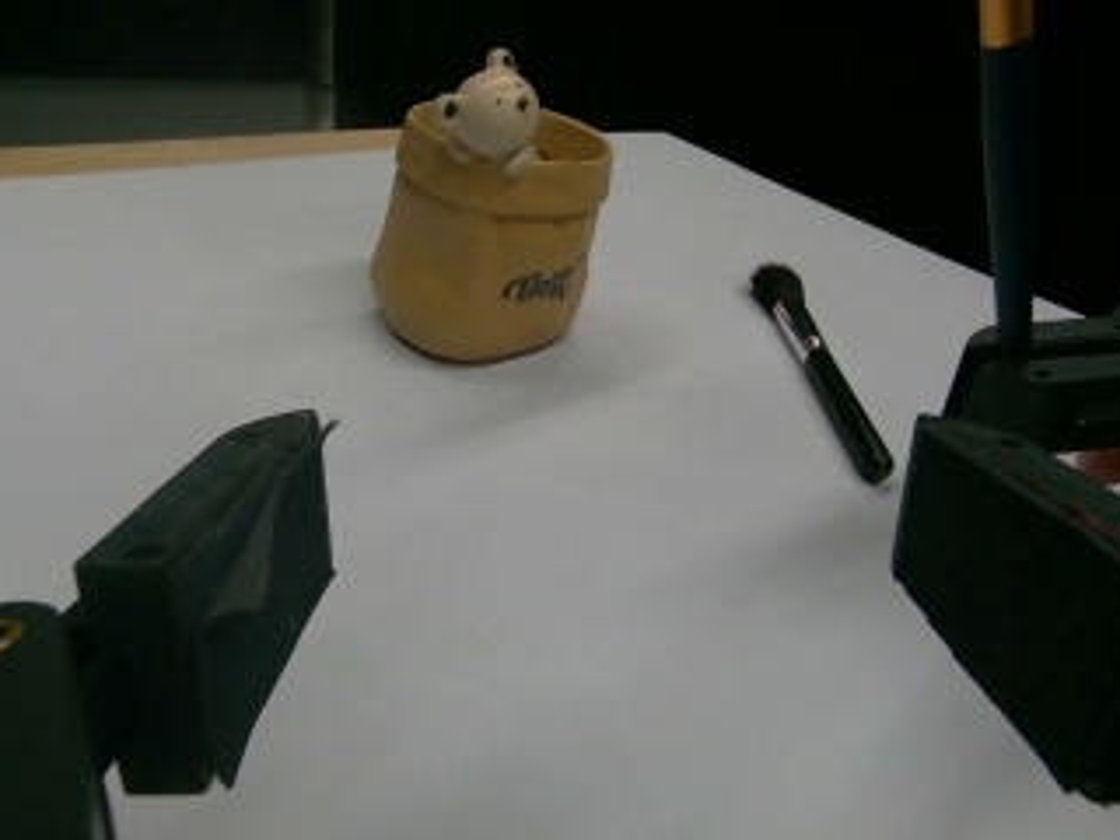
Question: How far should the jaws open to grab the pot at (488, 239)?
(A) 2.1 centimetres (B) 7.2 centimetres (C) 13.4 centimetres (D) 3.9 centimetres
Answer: B

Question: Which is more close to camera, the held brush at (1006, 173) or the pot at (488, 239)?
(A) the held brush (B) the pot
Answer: A

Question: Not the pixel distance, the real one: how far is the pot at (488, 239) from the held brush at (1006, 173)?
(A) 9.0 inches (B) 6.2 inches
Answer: B

